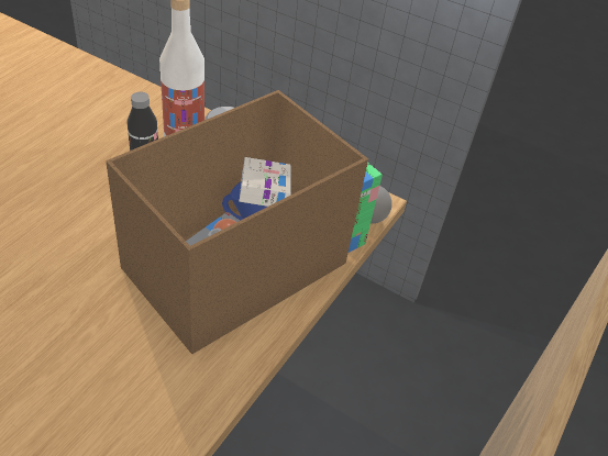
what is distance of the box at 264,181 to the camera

Approximately 99.4 cm

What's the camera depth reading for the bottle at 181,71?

Approximately 113.0 cm

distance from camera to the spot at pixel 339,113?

Approximately 162.4 cm

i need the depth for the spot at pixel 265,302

Approximately 101.8 cm

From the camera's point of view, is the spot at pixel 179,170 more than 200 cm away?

No

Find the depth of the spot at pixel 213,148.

Approximately 103.3 cm

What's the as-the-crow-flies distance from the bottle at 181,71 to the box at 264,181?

Approximately 27.7 cm

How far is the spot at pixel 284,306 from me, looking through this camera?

Approximately 104.5 cm

